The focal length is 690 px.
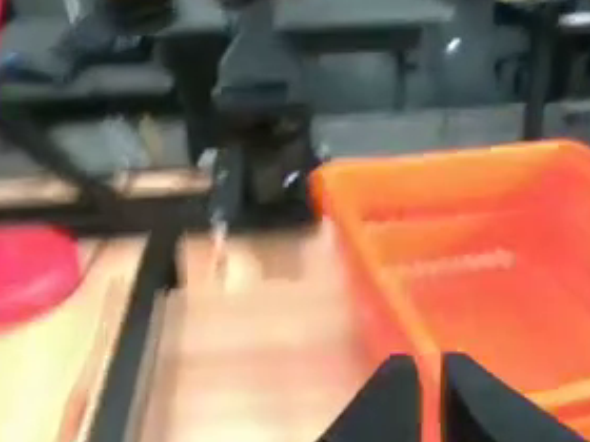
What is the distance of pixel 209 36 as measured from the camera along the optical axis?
1.016 m

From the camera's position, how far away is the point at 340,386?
0.252 metres

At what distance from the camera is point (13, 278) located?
23.78 inches

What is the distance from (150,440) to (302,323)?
0.280 feet

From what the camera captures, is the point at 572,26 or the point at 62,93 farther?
the point at 572,26

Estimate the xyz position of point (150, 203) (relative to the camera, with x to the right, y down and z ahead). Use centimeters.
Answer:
(-15.0, -1.8, 74.8)

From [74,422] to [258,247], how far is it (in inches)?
10.55

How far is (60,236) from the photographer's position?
2.216ft

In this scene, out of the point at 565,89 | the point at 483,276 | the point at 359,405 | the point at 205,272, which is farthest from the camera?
the point at 565,89

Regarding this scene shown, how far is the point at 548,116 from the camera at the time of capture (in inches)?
131.65

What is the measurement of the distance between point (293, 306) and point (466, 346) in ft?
0.258

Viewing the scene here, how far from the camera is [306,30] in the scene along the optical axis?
1.114 meters

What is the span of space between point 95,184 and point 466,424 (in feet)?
2.211

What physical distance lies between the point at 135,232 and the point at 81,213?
0.215 ft

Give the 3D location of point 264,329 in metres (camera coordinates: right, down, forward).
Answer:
(-0.012, 0.046, 0.290)

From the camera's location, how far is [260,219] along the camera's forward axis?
2.345ft

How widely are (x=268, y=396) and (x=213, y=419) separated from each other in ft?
0.070

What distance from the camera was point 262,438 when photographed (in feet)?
0.753

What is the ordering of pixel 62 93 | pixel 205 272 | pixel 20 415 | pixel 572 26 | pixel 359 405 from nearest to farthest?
pixel 359 405, pixel 20 415, pixel 205 272, pixel 62 93, pixel 572 26

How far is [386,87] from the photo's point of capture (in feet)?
12.251

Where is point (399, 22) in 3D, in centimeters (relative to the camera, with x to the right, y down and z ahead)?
(16.7, -31.2, 108.6)

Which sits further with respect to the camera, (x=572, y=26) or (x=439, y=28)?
(x=572, y=26)

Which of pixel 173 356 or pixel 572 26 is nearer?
pixel 173 356
